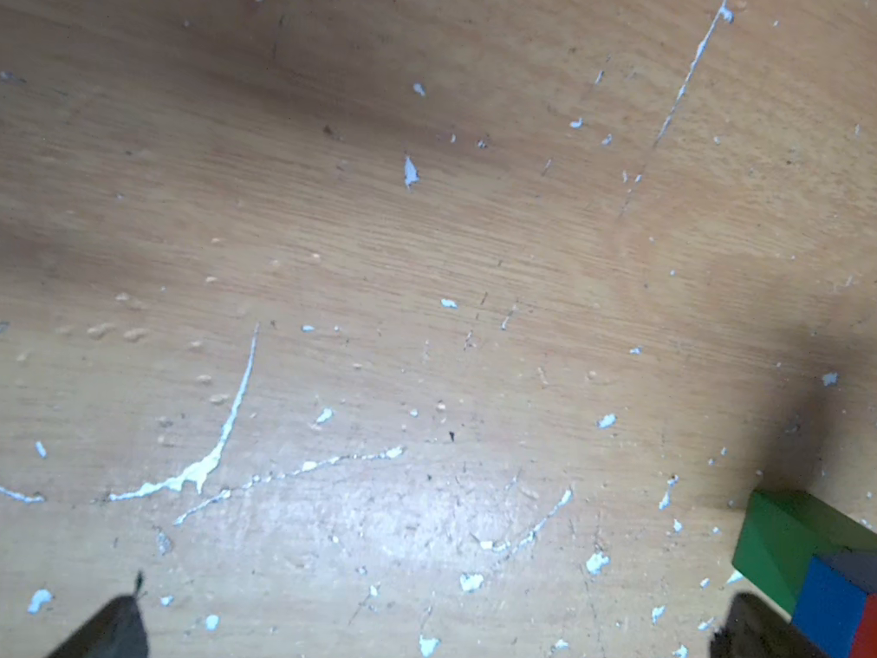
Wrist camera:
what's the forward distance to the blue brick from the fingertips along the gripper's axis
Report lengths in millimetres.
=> about 64 millimetres
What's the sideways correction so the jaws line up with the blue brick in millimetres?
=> 134 millimetres to the right
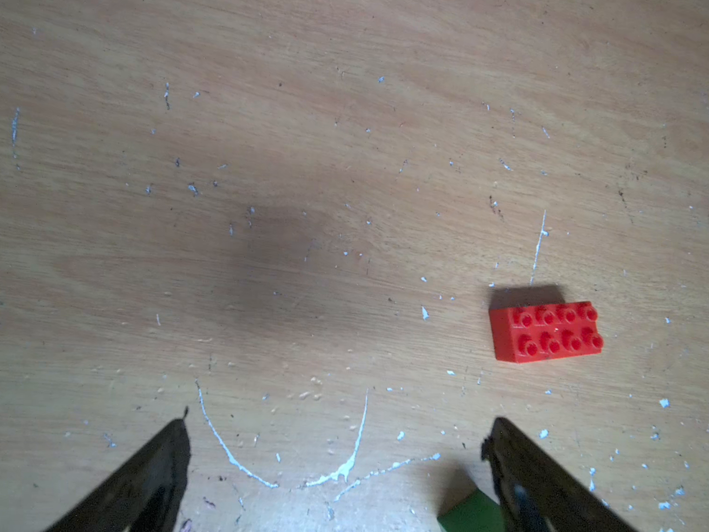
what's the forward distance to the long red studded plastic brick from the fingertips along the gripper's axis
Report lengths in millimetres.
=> about 97 millimetres
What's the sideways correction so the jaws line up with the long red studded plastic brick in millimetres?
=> 141 millimetres to the right
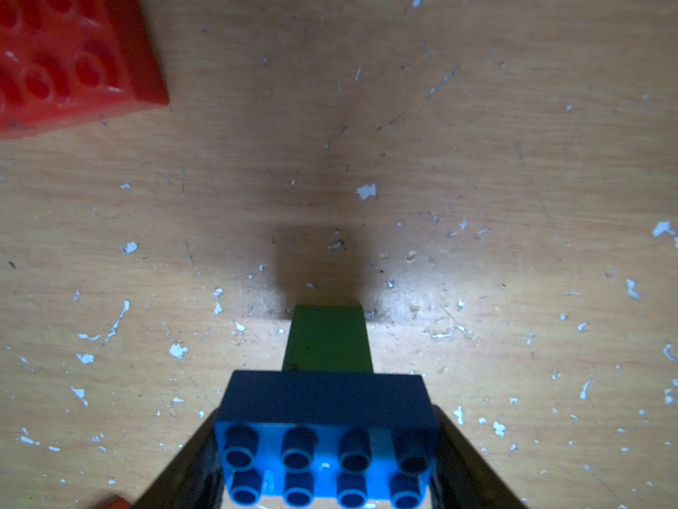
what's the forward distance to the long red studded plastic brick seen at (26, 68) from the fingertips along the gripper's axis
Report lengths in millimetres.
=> about 34 millimetres
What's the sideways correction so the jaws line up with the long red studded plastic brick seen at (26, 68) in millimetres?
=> 84 millimetres to the left
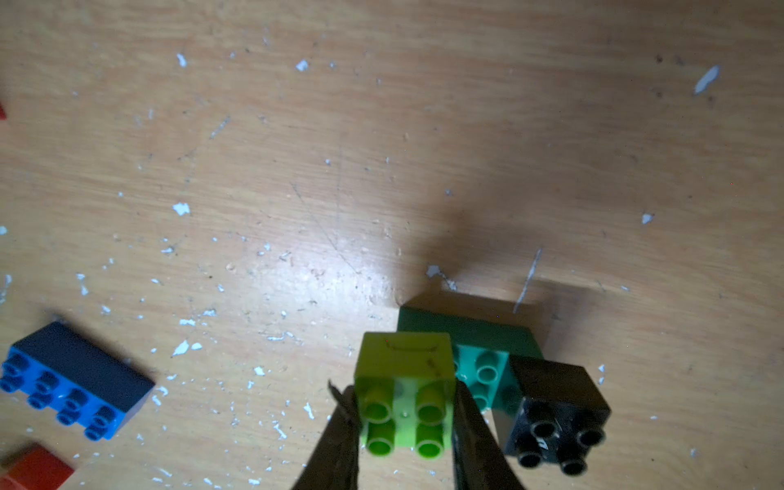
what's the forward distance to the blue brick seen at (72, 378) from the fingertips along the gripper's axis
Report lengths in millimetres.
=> about 37 millimetres
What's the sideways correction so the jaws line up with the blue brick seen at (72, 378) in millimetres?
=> 175 millimetres to the left
